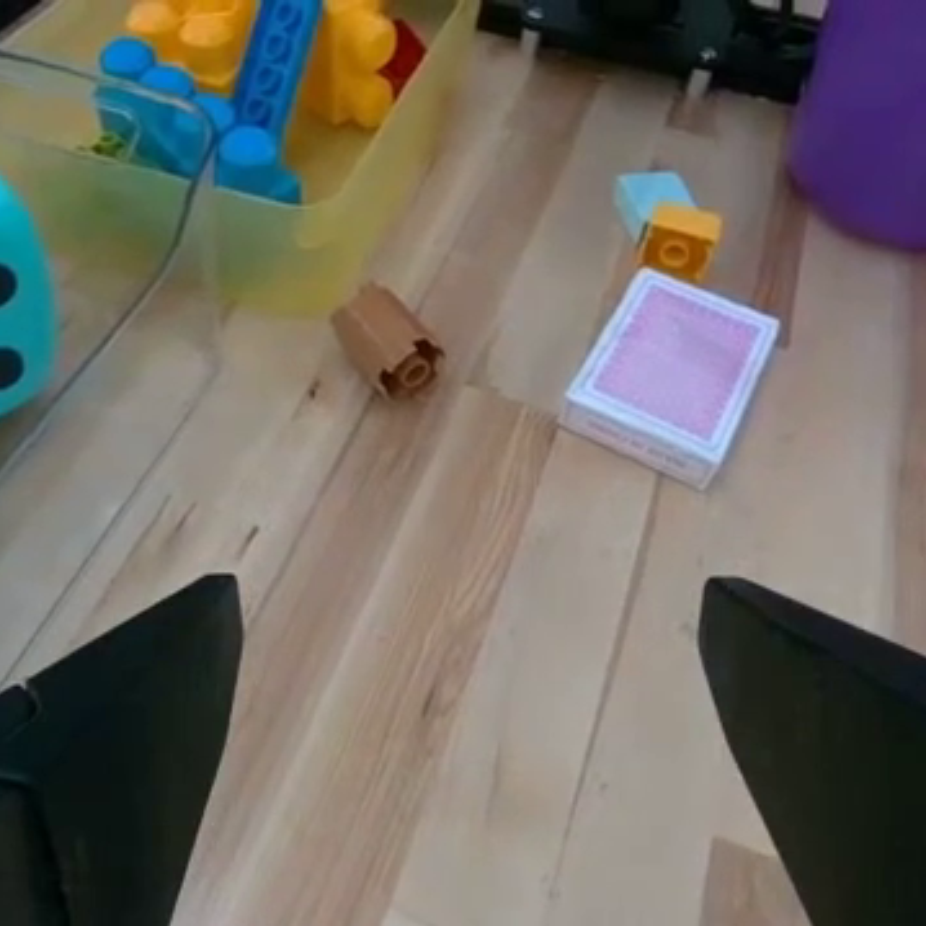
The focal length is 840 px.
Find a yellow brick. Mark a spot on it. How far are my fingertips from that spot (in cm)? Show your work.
Where the fingertips would meet: at (482, 618), depth ≈ 11.0 cm
Yellow brick: at (684, 230), depth ≈ 38.0 cm
Ahead = object depth - fingertip depth = 38.0 - 11.0 = 27.0 cm
Right of the fingertips ≈ 11.8 cm
Down from the fingertips ≈ -12.9 cm
Total distance = √(ahead² + right² + down²) = √(27.0² + 11.8² + (-12.9)²) = 32.2 cm
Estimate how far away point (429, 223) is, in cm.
42.4
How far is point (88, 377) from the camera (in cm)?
35.3
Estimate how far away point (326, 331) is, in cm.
37.5
